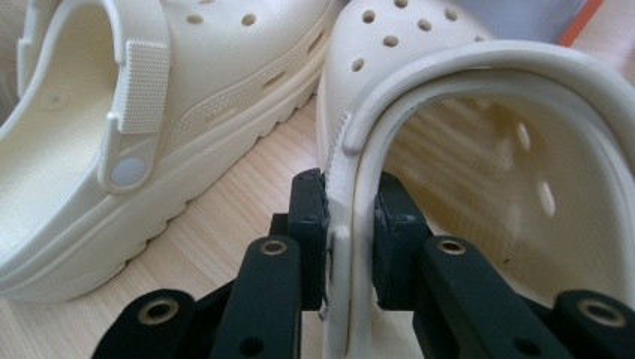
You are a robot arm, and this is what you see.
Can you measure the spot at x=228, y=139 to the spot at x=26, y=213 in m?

Approximately 0.112 m

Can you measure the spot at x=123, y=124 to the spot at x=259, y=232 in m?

Approximately 0.089 m

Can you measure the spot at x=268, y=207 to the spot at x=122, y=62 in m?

Approximately 0.103 m

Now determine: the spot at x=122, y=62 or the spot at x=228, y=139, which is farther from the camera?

The spot at x=228, y=139

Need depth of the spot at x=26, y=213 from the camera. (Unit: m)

Approximately 0.171 m

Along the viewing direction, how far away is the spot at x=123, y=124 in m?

Approximately 0.131 m

